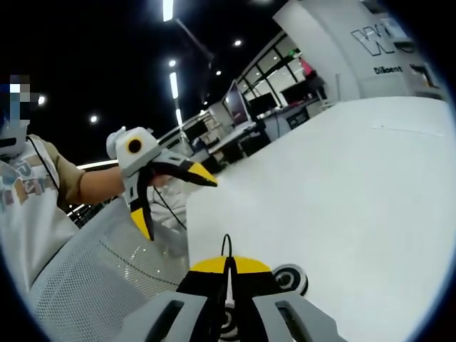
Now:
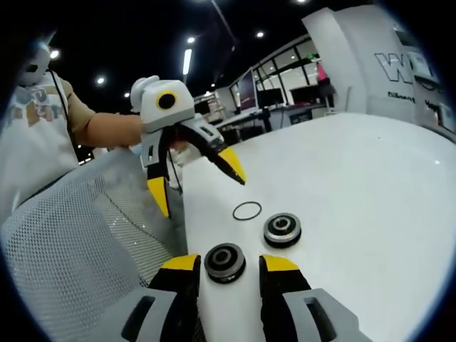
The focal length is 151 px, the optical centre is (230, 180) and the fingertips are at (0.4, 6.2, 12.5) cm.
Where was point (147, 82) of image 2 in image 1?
[117, 135]
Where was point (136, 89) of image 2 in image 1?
[110, 143]
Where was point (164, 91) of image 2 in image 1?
[131, 139]
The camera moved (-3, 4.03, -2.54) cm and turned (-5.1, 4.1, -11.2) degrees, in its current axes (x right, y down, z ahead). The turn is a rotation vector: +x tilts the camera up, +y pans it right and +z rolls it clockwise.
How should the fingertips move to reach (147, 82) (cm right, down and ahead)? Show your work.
Same point in image 1: (117, 135)
Lens distortion: too large to triangulate
Depth ≈ 15.8 cm
Right of the camera ≈ -11.8 cm
Down from the camera ≈ -14.0 cm
Offset = (right, down, depth) - fingertips = (-11.8, -14.0, 15.8) - (0.4, 6.2, 12.5) = (-12.2, -20.2, 3.3) cm
If I closed now, would that point be between the fingertips? no
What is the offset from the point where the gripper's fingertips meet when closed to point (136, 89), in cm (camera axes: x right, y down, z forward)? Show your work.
Same point in image 1: (110, 143)
Lens distortion: too large to triangulate
Depth ≈ 15.2 cm
Right of the camera ≈ -13.0 cm
Down from the camera ≈ -12.6 cm
Offset = (right, down, depth) - fingertips = (-13.0, -12.6, 15.2) - (0.4, 6.2, 12.5) = (-13.4, -18.8, 2.7) cm
If I closed now, would that point be between the fingertips? no
